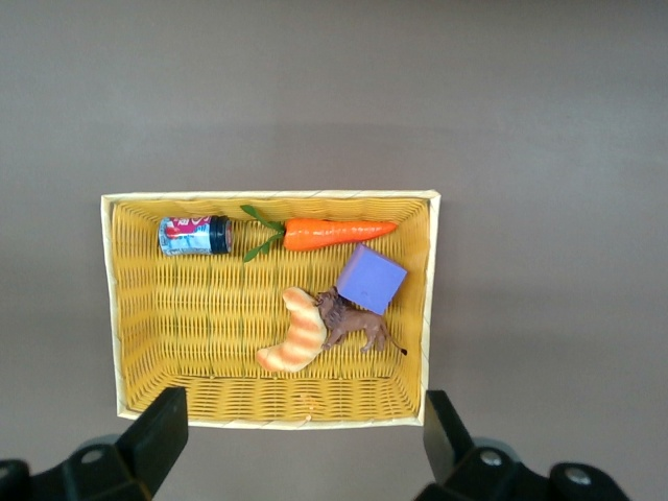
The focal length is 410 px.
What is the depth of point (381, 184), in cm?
52.3
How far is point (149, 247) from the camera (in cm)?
52.2
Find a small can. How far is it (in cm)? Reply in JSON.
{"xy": [191, 235], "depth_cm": 48.0}
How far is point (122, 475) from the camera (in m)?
0.10
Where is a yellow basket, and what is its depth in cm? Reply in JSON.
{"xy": [193, 317], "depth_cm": 54.4}
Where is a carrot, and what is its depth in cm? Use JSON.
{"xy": [303, 234], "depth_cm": 49.7}
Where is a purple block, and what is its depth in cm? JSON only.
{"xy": [370, 281], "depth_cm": 47.9}
